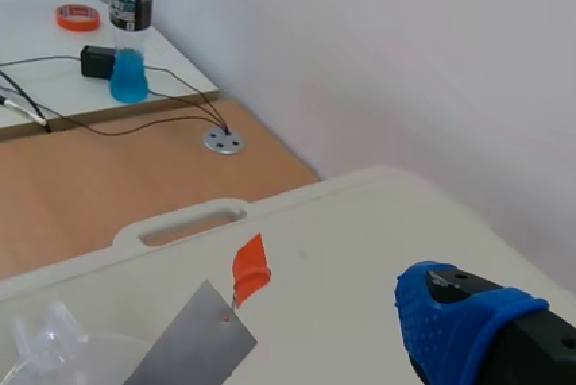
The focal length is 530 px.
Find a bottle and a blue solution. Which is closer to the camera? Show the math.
Bottle: at (131, 4), depth ≈ 82.3 cm
Blue solution: at (128, 83), depth ≈ 93.3 cm
Depths: 82.3 < 93.3
Answer: bottle
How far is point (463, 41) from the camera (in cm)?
62.3
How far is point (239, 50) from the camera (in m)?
0.974
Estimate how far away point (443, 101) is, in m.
0.671
